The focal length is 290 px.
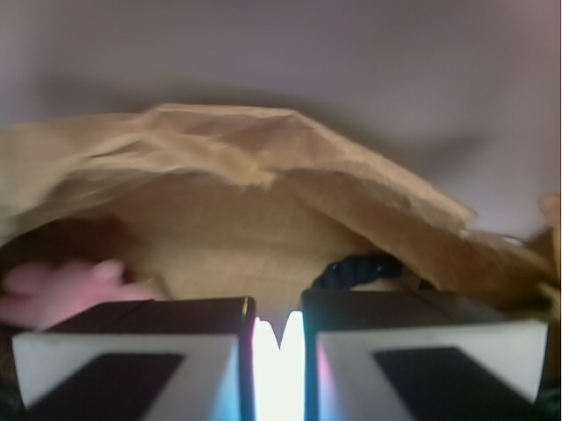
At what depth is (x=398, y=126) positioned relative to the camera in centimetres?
16.3

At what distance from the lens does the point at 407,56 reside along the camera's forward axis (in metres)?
0.149

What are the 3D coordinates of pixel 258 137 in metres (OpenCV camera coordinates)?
(-0.002, -0.023, 0.084)

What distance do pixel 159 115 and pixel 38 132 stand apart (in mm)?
31

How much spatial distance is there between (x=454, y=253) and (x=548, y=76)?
0.151m

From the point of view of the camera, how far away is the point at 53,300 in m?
0.123

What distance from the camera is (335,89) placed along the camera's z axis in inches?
6.12

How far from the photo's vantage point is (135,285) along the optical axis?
0.461ft

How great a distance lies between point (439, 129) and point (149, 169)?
0.538ft

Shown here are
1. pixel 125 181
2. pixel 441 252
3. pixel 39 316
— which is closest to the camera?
pixel 125 181

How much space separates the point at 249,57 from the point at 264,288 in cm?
12.5

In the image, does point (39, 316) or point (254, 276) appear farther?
point (254, 276)

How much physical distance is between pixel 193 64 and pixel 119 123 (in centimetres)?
9.6

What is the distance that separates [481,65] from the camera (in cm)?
15.0

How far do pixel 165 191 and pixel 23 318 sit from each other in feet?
0.288

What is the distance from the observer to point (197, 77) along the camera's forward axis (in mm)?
151

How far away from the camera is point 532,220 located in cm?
18.3

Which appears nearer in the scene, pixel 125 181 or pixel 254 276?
pixel 125 181

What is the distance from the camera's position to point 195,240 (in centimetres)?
16.0

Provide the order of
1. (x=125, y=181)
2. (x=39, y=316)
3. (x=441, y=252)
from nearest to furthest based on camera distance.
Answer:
(x=125, y=181)
(x=441, y=252)
(x=39, y=316)

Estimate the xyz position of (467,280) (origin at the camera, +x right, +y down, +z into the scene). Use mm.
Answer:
(69, 23, 96)

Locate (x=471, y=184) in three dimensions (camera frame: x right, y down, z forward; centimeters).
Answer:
(12.9, -1.9, 17.6)

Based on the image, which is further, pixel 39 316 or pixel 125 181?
pixel 39 316
